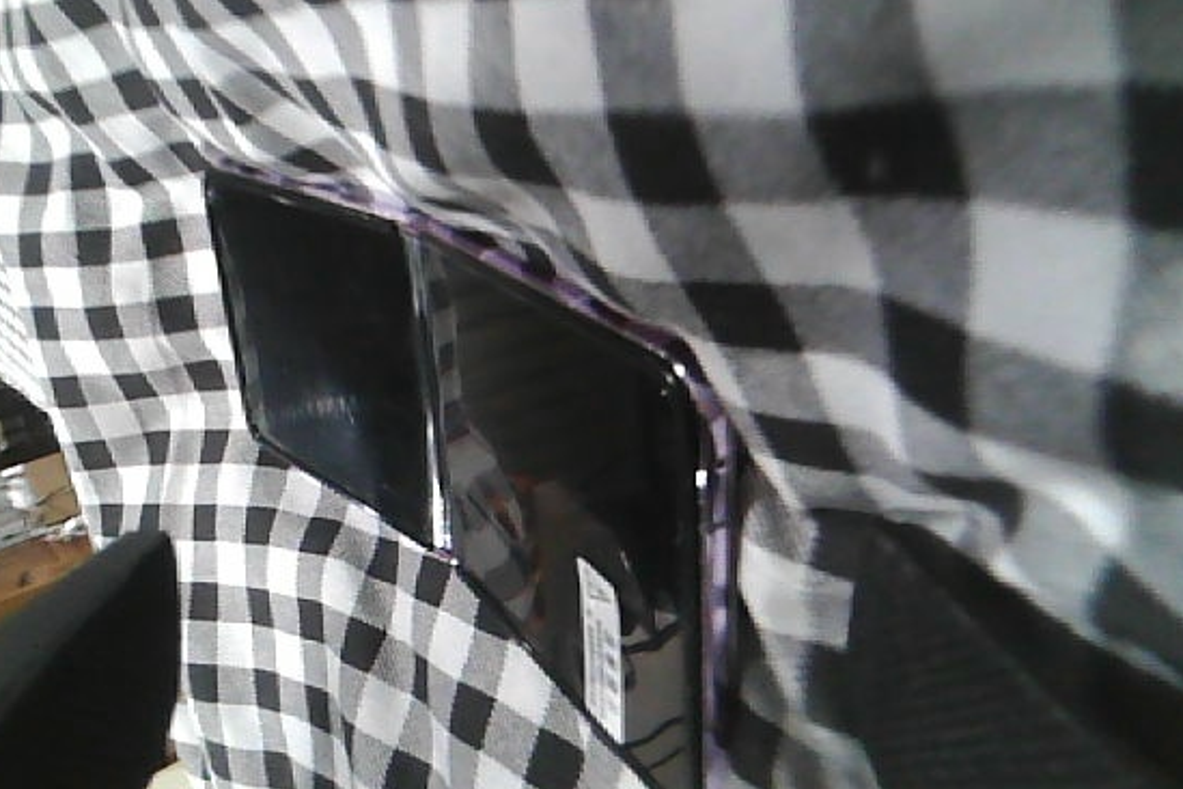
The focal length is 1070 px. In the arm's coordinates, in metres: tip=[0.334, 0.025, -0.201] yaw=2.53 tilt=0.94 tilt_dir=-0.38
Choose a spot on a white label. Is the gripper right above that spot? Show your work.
White label: pixel (600, 613)
Where the gripper would land: (742, 489)
Gap right in the picture ≈ -0.019 m
Gap up in the picture ≈ -0.034 m
Picture right, in the arm's axes = (cos(yaw), sin(yaw)) = (cos(2.53), sin(2.53)) = (-0.819, 0.574)
Picture up, in the arm's axes = (-sin(yaw), cos(yaw)) = (-0.574, -0.819)
Move = gap right × picture right + gap up × picture up = -0.019 × (-0.819, 0.574) + (-0.034) × (-0.574, -0.819) = (0.035, 0.017) m
Goal = tip + move = (0.334, 0.025) + (0.035, 0.017) = (0.369, 0.042) m
Length of the move = √(0.035² + 0.017²) = 0.039 m
Lined up (within 0.02 m)? 0.039 ≥ 0.02, so no
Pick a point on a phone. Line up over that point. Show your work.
Phone: pixel (537, 434)
Where the gripper would land: (742, 489)
Gap right in the picture ≈ -0.042 m
Gap up in the picture ≈ -0.016 m (measured parallel to the ground, though from here the point appears above the landing spot)
Picture right, in the arm's axes = (cos(yaw), sin(yaw)) = (cos(2.53), sin(2.53)) = (-0.819, 0.574)
Picture up, in the arm's axes = (-sin(yaw), cos(yaw)) = (-0.574, -0.819)
Move = gap right × picture right + gap up × picture up = -0.042 × (-0.819, 0.574) + (-0.016) × (-0.574, -0.819) = (0.044, -0.011) m
Goal = tip + move = (0.334, 0.025) + (0.044, -0.011) = (0.378, 0.014) m
Length of the move = √(0.044² + (-0.011)²) = 0.045 m
Lined up to begin with (within 0.02 m)? 0.045 ≥ 0.02, so no
